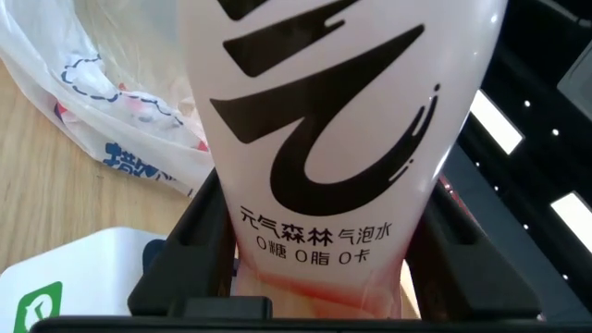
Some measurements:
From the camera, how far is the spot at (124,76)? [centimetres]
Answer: 30.4
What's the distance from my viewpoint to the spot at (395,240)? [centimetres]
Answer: 8.1
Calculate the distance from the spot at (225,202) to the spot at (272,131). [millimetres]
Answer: 42
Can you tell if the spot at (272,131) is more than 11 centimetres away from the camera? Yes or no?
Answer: no
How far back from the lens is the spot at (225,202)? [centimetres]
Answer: 9.4
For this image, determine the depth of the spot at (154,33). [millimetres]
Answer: 370
